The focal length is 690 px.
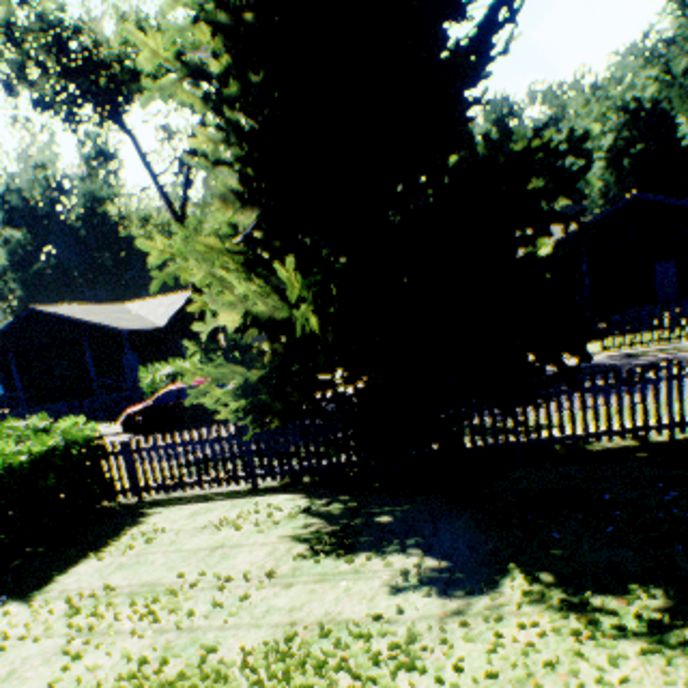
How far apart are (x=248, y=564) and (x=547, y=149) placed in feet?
24.9

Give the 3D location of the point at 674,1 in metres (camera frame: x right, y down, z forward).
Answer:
(22.63, -22.79, 54.33)

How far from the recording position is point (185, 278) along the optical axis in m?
11.7

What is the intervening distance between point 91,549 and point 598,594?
25.2 feet

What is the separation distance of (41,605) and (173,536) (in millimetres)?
2745

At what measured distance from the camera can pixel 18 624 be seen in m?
7.49

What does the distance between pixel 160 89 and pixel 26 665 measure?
25.5 feet

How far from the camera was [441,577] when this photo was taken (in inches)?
283

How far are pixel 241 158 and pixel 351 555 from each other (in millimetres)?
5962

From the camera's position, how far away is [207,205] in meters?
11.0

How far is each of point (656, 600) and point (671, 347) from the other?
21.3 metres

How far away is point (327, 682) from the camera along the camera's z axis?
5156 mm

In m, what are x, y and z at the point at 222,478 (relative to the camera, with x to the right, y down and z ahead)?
(-2.44, 2.75, 13.32)

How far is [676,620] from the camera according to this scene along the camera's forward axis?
5.46 metres

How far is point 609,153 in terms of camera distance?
54258 millimetres

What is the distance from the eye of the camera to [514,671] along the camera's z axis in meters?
5.05

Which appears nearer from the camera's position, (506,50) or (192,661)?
(192,661)

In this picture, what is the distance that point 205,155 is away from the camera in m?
11.2

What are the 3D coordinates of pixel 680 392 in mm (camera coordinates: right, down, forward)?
(5618, 938, 11900)
